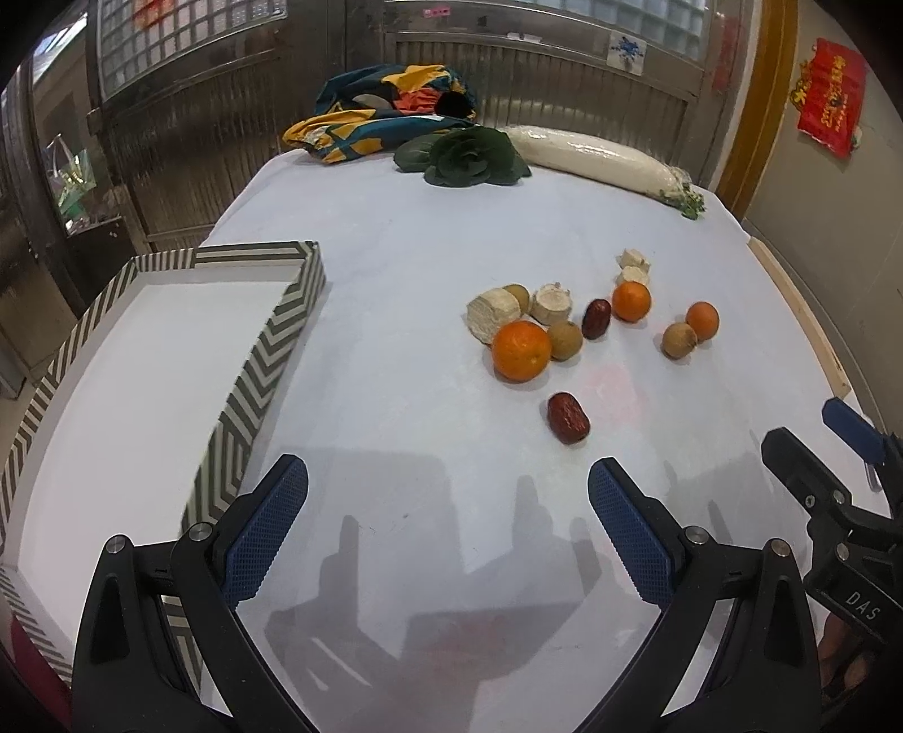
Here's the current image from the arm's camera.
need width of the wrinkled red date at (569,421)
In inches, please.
I'd say 0.8 in.
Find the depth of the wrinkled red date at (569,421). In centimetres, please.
Roughly 17.0 cm.
